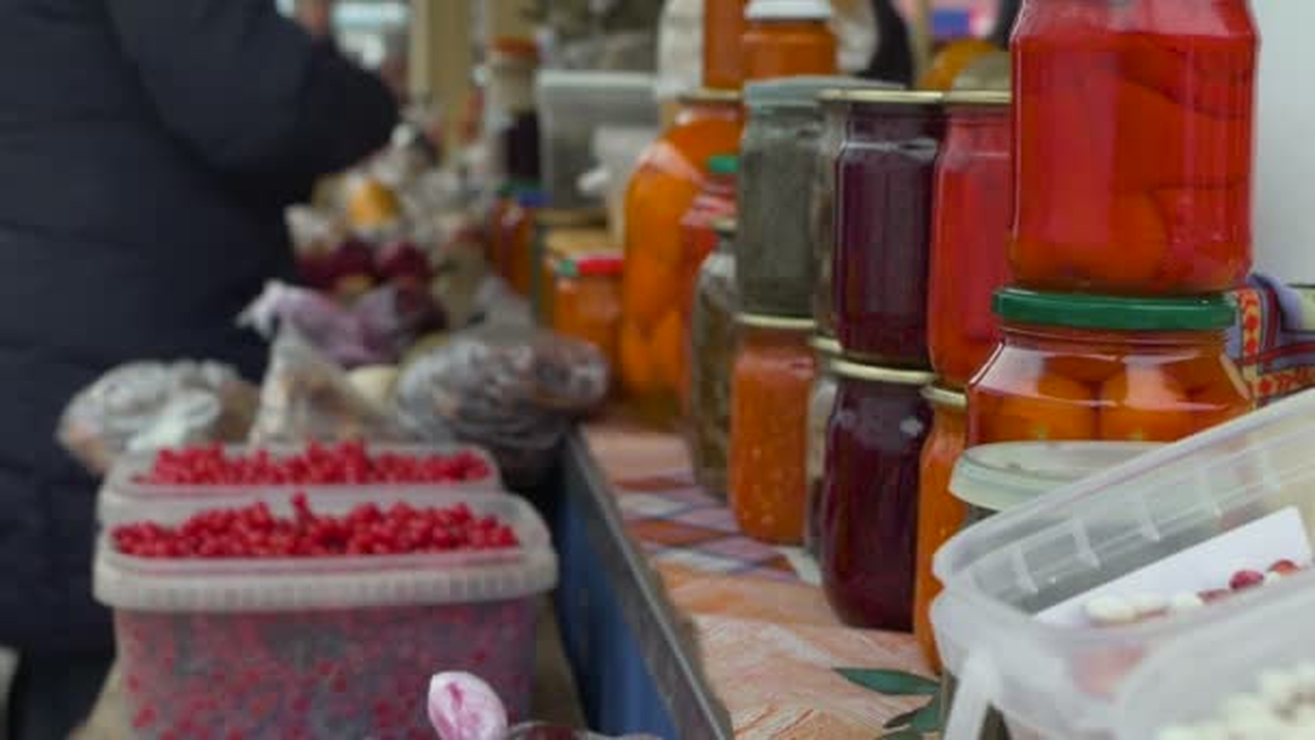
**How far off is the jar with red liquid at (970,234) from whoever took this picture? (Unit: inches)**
Somewhere near 50.8 inches.

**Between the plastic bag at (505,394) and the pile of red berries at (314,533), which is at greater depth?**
The farther one is the plastic bag.

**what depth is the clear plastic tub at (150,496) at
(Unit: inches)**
Approximately 69.5 inches.

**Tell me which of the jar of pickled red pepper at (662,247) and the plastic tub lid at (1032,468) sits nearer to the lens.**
The plastic tub lid is closest.

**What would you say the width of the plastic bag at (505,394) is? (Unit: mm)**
The plastic bag at (505,394): about 153 millimeters.

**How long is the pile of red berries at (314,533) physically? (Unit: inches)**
Estimated 9.2 inches.

